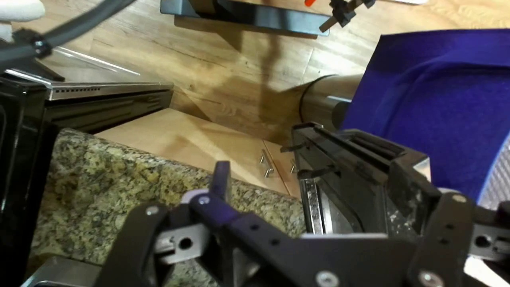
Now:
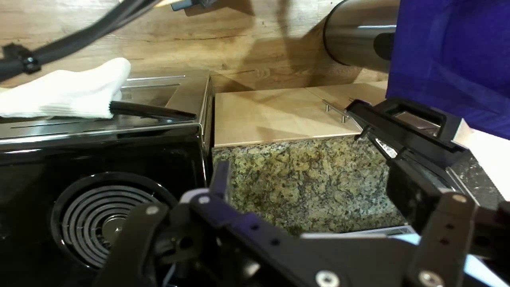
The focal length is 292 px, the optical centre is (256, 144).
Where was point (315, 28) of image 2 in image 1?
[296, 88]
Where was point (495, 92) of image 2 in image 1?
hidden
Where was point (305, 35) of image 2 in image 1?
[283, 91]
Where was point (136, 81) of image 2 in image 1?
[83, 57]
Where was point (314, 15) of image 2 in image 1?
[298, 76]
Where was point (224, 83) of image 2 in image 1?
[185, 103]
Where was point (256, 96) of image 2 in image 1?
[205, 125]
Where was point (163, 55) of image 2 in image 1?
[134, 51]
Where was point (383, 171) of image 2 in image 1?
hidden
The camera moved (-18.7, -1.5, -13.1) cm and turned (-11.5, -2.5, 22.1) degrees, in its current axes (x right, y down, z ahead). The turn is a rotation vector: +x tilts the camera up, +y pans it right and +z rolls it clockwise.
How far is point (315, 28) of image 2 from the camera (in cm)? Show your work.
In image 1: (296, 88)
Lens distortion: small
Without the rotation = (296, 88) rotated by (11.5, 2.5, -22.1) degrees = (274, 10)
Disparity in x = 274 − 315 = -41 px
Pixels from centre = 274 − 256 = 18 px
Depth = (focal length × move right − pixels from centre × move ahead) ÷ disparity = (292 × (-18.7) − 18 × (-13.1)) ÷ (-41) = (-5460.4 − (-235.8)) ÷ (-41) = -5224.6 ÷ (-41) = 127.4 cm
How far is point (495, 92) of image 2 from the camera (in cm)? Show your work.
In image 1: hidden, so can't triangulate
Depth ≈ 51.5 cm
